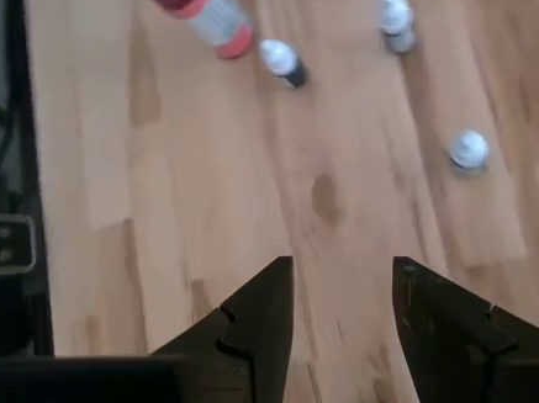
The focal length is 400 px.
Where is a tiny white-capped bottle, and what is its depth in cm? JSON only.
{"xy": [470, 146], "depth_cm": 19.3}
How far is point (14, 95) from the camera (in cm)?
36.8
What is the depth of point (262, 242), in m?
0.269
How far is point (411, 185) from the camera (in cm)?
24.1
